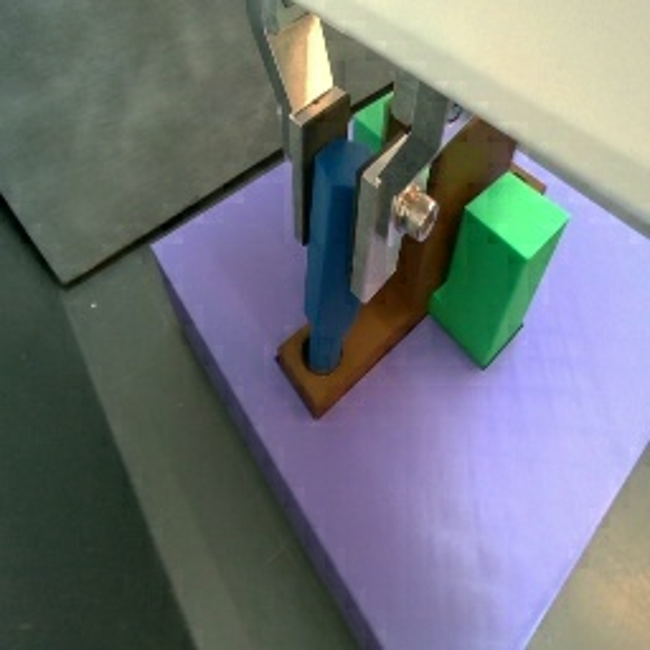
Input: what depth is pixel (222, 397) at
A: 18.3 inches B: 4.6 inches C: 2.3 inches D: 9.2 inches
Output: D
Input: what depth is pixel (31, 232) at
A: 18.7 inches B: 11.1 inches C: 6.7 inches D: 4.0 inches
Output: B
Input: distance from camera to pixel (483, 587)?
A: 12.3 inches B: 5.7 inches
Output: B
Input: Along the viewing direction, how far away is pixel (194, 105)?
A: 12.9 inches B: 9.1 inches C: 18.4 inches D: 26.2 inches
Output: A
